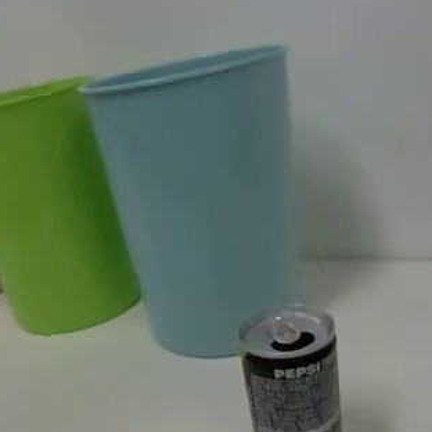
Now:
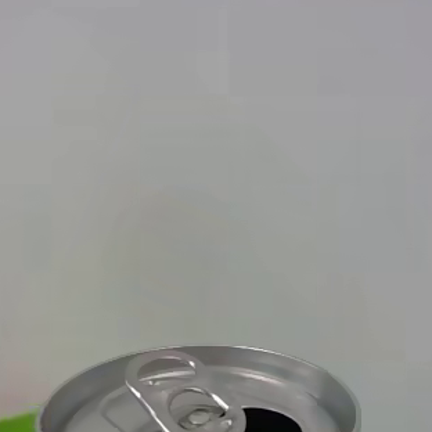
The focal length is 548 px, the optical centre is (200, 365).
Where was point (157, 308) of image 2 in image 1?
out of view
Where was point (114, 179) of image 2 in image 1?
out of view
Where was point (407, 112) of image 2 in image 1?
out of view
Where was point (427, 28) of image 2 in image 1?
out of view
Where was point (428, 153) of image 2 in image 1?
out of view
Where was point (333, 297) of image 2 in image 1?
out of view
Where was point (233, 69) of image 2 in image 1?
out of view
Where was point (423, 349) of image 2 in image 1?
out of view
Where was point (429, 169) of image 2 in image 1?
out of view
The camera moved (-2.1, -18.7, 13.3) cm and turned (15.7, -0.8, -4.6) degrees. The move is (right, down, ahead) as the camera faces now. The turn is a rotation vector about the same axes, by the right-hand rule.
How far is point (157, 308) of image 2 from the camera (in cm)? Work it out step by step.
Same point in image 1: out of view, so can't triangulate
Depth ≈ 49.9 cm
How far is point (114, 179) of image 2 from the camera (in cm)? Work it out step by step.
Same point in image 1: out of view, so can't triangulate
Depth ≈ 48.3 cm
